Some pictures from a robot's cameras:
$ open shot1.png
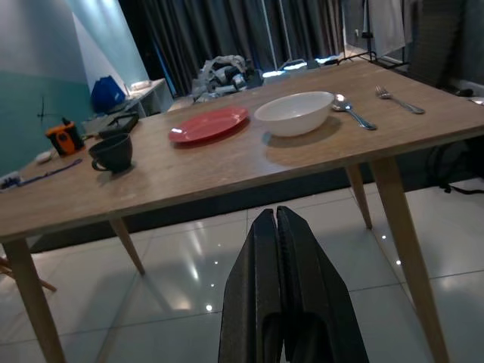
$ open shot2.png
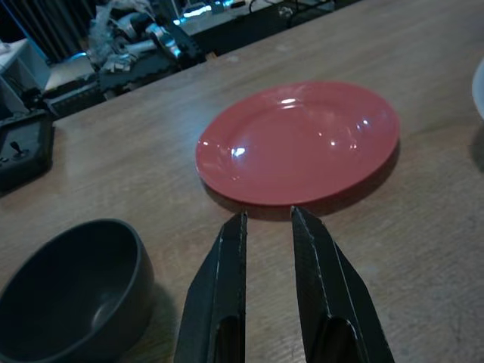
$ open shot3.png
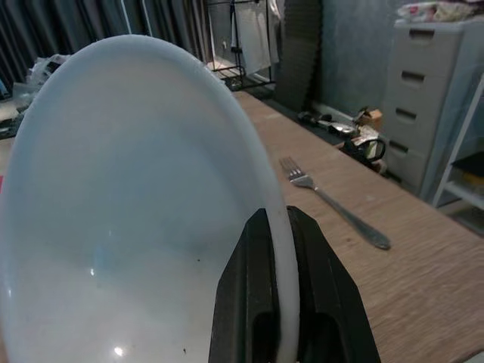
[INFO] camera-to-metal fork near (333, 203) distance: 33.5 cm
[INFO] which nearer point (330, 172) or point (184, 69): point (184, 69)
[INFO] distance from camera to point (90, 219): 15.2 cm
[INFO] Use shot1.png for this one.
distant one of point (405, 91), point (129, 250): point (129, 250)
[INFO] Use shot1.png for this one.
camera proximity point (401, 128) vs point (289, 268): point (289, 268)
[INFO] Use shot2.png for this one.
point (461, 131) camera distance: 29.8 cm
